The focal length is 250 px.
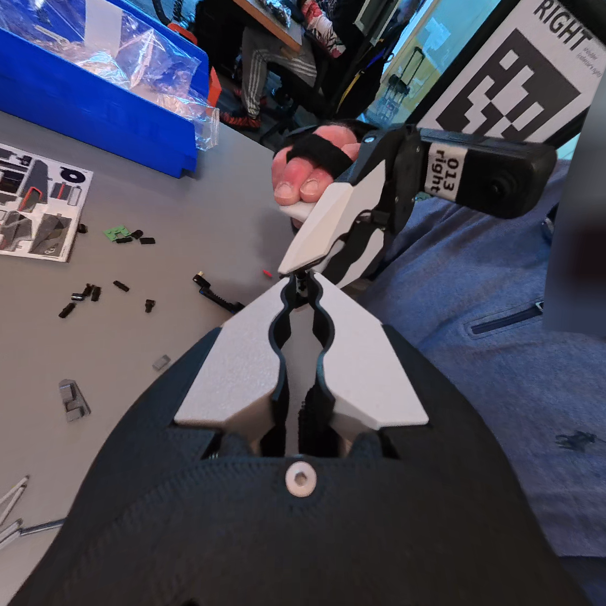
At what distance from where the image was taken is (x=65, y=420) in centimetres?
22.0

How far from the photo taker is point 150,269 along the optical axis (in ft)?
1.047

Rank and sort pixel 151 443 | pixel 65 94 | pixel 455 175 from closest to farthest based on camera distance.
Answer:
1. pixel 151 443
2. pixel 455 175
3. pixel 65 94

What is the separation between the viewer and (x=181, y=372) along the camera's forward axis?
7.6 cm

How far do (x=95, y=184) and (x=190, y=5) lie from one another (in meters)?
3.211

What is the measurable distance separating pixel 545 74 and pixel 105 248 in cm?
70.4

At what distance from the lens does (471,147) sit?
0.565 feet

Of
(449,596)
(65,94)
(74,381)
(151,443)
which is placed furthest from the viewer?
(65,94)

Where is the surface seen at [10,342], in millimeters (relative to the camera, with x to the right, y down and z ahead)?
(-258, 35, 224)

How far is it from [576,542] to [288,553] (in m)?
0.284

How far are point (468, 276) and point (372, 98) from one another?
2.032m

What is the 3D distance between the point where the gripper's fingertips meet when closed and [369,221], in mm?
91

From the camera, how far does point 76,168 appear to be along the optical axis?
32.7 centimetres

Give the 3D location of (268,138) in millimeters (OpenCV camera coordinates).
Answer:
(-258, -1239, 1917)

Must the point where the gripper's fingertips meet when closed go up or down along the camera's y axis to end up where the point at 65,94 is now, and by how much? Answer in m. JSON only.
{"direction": "up", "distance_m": 0.225}

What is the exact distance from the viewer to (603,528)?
7.05 inches

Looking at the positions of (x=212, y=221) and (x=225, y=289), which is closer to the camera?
(x=225, y=289)

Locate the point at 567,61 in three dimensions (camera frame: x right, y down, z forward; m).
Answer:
(0.407, -0.372, 0.391)

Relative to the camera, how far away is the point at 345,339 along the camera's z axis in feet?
0.290

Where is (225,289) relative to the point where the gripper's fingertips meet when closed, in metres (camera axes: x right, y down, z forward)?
(-0.110, -0.004, 0.210)

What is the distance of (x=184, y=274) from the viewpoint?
340mm

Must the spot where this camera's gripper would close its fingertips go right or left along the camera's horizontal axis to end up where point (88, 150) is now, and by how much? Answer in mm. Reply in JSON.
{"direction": "left", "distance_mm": 292}

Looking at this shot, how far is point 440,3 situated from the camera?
2.838 m

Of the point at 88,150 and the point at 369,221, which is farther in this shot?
the point at 88,150

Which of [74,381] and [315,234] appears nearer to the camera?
[315,234]

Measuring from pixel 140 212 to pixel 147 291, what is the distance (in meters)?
0.121

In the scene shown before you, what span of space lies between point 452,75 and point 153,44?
0.519 metres
